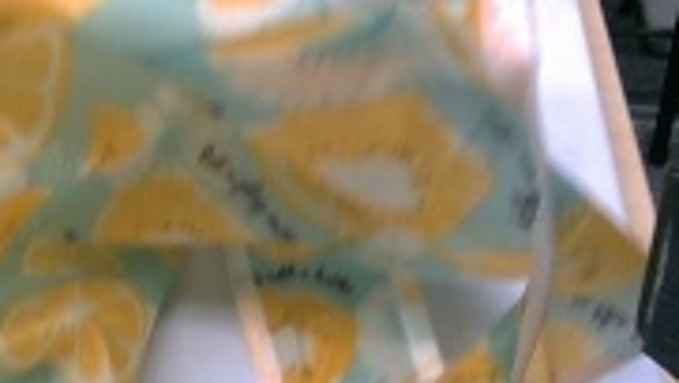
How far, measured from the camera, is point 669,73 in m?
1.217

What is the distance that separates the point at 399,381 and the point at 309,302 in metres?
0.037

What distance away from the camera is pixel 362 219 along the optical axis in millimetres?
214

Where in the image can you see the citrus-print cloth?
[136, 114]

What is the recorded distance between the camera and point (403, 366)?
24.0 cm

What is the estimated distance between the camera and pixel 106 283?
234 mm

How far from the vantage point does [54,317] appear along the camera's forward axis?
0.223 m

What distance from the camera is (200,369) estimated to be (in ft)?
0.792

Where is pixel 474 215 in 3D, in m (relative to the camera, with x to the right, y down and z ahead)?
(0.032, 0.006, 0.211)

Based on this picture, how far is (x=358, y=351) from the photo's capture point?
24.4 cm

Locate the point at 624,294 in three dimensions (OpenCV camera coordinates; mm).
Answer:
(71, 26, 228)

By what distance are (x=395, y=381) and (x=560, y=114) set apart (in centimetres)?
14.6

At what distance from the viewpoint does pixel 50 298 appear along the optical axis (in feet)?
0.731

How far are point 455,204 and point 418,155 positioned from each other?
17mm

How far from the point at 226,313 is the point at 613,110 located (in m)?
0.176
